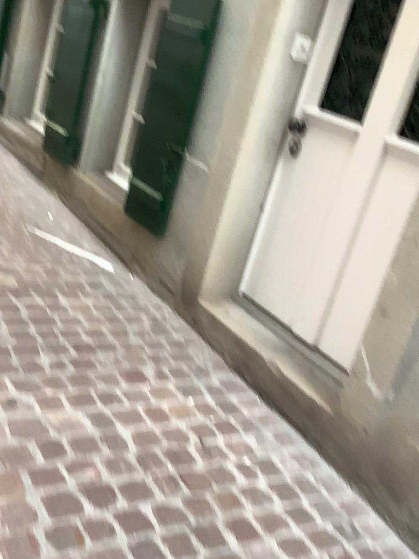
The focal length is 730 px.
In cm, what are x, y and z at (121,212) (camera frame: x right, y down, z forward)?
(-44, -34, 371)

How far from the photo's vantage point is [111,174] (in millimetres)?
4027

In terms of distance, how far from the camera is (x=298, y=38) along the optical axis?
2.85 meters

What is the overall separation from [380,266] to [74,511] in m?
1.33

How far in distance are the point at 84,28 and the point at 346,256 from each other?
2.27 metres

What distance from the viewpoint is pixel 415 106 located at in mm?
2516

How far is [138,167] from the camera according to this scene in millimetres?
3393

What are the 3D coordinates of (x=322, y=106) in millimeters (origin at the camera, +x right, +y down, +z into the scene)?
(442, -672, 2845)

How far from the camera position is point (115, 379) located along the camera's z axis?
2.53m

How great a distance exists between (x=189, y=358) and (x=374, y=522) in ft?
3.18

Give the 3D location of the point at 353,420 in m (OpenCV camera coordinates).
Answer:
(0.47, 0.46, 2.33)

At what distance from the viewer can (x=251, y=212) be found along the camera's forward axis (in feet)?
10.0

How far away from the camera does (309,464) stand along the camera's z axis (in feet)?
7.84

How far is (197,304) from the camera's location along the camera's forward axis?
3.09 metres

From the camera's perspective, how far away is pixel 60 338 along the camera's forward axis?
8.73 ft

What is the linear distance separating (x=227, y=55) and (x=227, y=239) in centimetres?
73

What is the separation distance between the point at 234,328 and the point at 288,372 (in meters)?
0.34
